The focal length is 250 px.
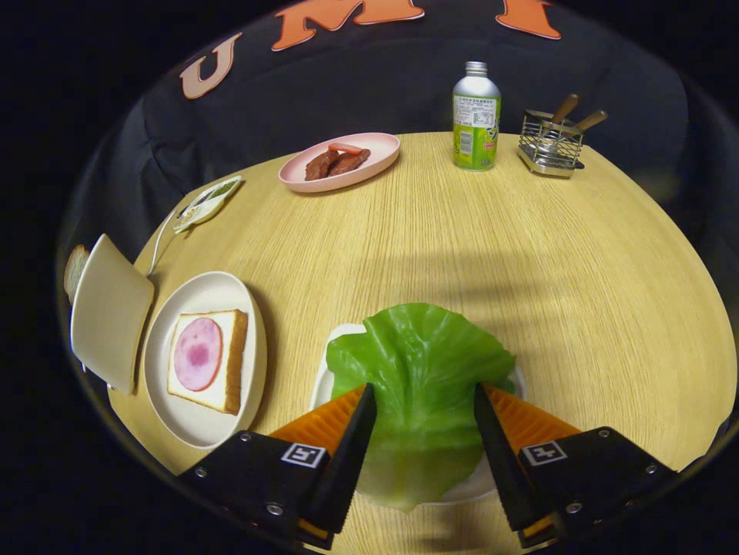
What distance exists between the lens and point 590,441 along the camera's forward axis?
43mm

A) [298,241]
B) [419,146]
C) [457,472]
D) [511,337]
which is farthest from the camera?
[419,146]

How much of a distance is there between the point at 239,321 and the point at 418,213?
22.0cm

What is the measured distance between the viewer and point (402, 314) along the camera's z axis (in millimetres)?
156

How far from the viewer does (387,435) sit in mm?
120

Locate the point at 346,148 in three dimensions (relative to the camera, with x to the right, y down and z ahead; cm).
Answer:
(-5.0, -24.2, 36.9)

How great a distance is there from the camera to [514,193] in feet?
0.83

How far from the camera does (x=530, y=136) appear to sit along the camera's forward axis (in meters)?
0.26

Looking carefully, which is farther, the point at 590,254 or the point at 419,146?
the point at 419,146

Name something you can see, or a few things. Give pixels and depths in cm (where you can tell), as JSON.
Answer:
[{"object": "toaster", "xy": [109, 313]}, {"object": "leafy greens", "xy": [419, 369], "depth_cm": 13.6}]

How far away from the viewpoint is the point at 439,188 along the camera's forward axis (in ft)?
0.94

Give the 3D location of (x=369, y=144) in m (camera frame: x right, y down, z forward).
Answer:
(-0.014, -0.284, 0.415)

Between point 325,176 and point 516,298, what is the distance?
31.0 cm

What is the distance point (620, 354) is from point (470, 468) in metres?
0.16

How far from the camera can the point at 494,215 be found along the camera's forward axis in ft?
0.78

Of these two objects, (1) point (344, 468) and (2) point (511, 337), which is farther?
(2) point (511, 337)

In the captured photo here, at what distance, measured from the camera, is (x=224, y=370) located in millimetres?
173

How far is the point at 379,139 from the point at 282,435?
1.594ft
